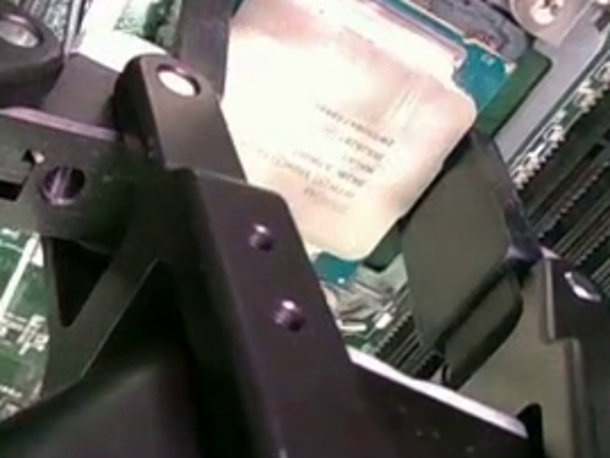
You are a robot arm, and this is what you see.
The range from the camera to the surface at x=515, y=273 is 5.0in.
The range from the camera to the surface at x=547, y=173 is 6.3in.
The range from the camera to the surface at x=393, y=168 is 5.9in.
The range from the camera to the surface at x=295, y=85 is 5.5in.
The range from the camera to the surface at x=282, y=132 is 5.7in.
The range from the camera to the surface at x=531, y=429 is 3.8in.
